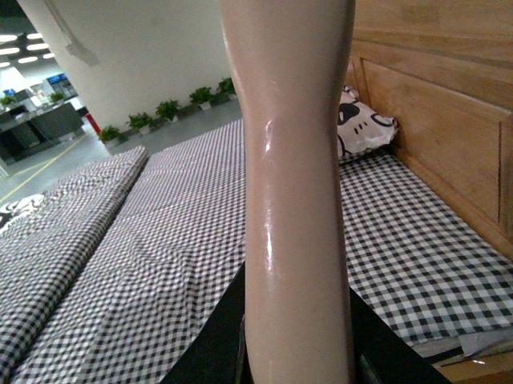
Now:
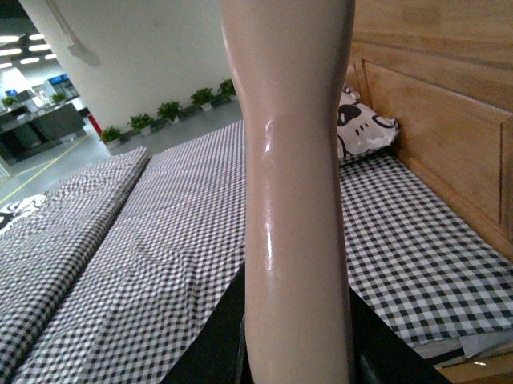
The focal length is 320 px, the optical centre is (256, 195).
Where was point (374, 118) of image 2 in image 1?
[373, 116]
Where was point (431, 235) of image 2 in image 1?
[430, 234]
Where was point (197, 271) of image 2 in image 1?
[196, 270]
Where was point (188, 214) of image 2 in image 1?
[187, 213]
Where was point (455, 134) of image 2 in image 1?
[454, 132]
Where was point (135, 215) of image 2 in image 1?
[134, 215]
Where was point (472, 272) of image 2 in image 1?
[471, 271]
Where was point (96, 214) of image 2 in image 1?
[95, 213]
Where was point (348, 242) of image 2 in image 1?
[347, 241]
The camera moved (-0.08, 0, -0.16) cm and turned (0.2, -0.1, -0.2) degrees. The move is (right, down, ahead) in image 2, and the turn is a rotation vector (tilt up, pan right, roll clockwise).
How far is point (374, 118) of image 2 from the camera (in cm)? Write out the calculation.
Match in image 1: (373, 116)
Lens distortion: small
Corrected for the turn = (373, 116) rotated by (-0.2, 0.1, 0.2) degrees = (374, 118)
Shift in x = 374 − 374 = 0 px, too small to triangulate
Estimated depth ≈ 92.9 cm
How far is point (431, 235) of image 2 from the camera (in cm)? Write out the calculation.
Match in image 1: (430, 234)
Lens distortion: small
Corrected for the turn = (430, 234) rotated by (-0.2, 0.1, 0.2) degrees = (431, 236)
Shift in y = 236 − 235 = 1 px, too small to triangulate
Estimated depth ≈ 63.6 cm
